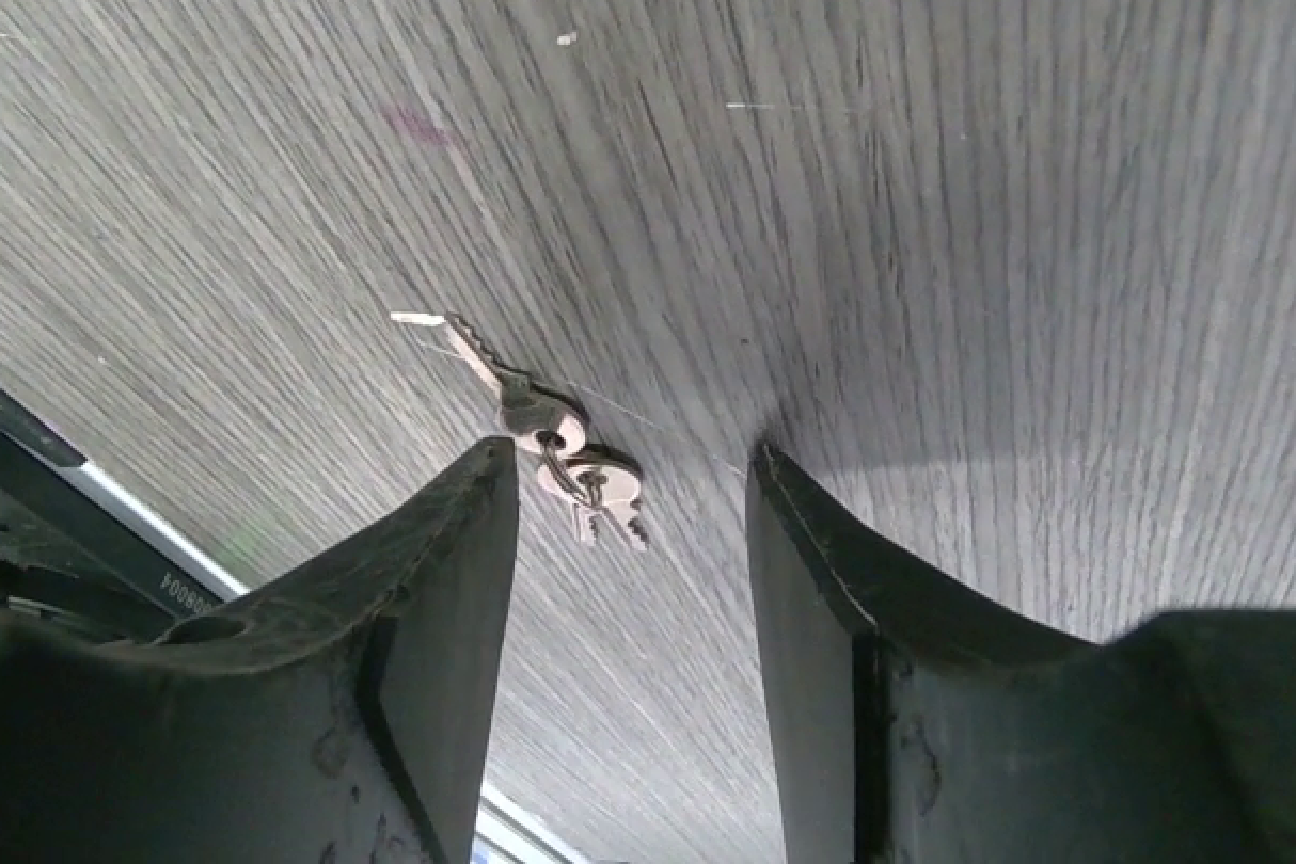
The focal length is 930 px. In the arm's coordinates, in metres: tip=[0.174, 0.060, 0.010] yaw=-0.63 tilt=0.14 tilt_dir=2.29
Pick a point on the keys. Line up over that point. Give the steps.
Keys: pixel (560, 449)
Spot straight below the gripper: (633, 433)
Error right in the image: about -0.013 m
Error up in the image: about -0.004 m
Image right, in the arm's axes = (cos(yaw), sin(yaw)) = (cos(-0.63), sin(-0.63)) = (0.808, -0.589)
Image up, in the arm's axes = (-sin(yaw), cos(yaw)) = (0.589, 0.808)
Move = error right * image right + error up * image up = -0.013 * (0.808, -0.589) + (-0.004) * (0.589, 0.808) = (-0.013, 0.004) m
New position = tip + move = (0.174, 0.060) + (-0.013, 0.004) = (0.161, 0.064) m
Distance to move = sqrt((-0.013)^2 + 0.004^2) = 0.014 m
Lined up already (within 0.02 m)? 0.014 < 0.02, so yes
